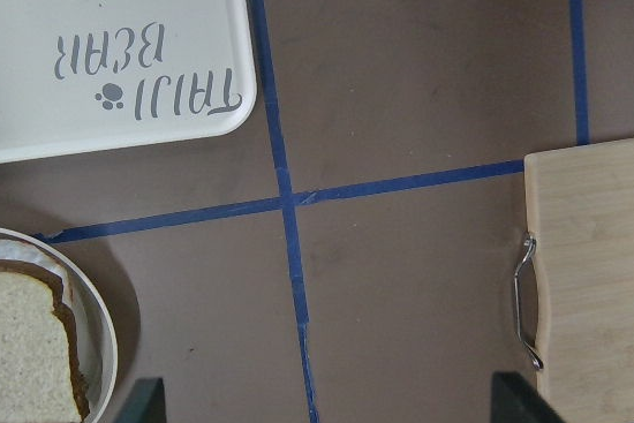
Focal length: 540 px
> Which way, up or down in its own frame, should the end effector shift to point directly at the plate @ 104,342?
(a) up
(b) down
b
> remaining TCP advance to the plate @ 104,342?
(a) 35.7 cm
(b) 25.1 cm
b
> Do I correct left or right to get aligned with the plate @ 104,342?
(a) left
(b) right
a
